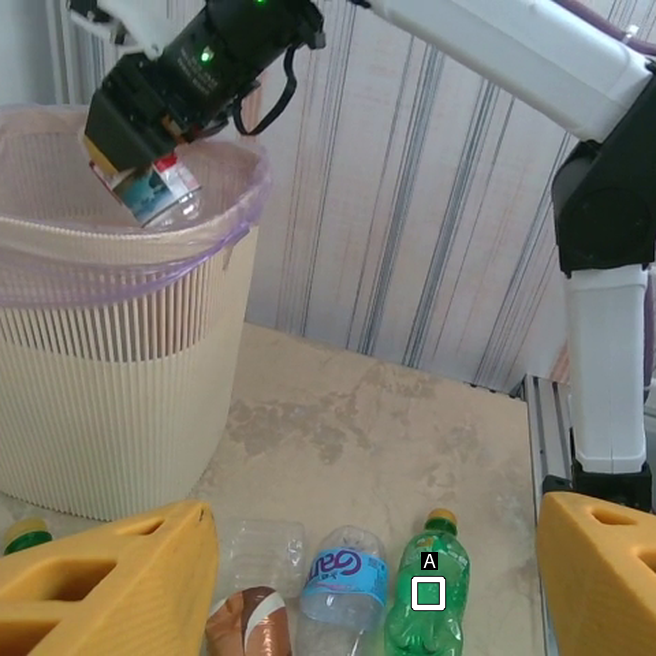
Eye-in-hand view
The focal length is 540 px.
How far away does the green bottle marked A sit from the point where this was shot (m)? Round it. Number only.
0.43
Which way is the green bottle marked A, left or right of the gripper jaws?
right
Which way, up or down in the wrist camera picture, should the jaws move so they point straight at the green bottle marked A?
down
